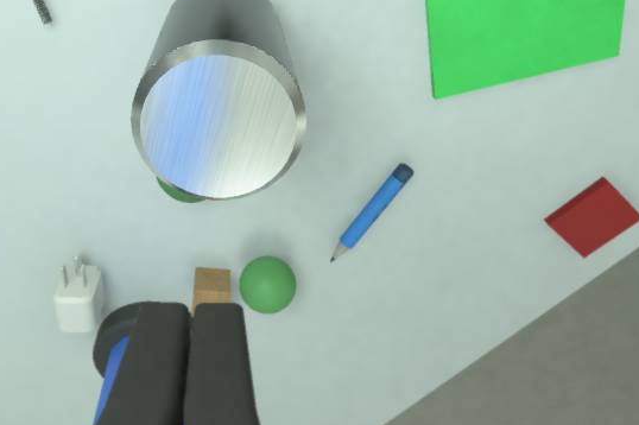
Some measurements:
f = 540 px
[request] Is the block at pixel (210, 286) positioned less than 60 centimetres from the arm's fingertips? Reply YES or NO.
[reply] YES
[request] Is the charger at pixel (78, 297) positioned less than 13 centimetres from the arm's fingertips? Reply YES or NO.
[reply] NO
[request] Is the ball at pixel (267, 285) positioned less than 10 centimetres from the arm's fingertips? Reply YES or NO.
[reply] NO
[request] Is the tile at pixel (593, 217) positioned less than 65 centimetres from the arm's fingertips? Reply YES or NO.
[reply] YES
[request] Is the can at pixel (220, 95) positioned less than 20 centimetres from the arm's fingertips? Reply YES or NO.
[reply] YES
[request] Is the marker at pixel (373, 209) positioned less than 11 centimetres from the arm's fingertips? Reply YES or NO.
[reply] NO
